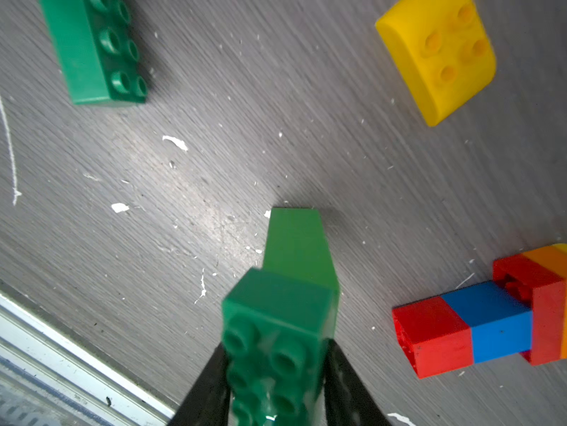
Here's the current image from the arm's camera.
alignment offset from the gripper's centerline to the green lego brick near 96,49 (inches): left 3.3, up 4.0
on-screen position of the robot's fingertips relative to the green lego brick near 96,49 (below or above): below
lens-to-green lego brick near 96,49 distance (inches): 4.1
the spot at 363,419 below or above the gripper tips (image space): below
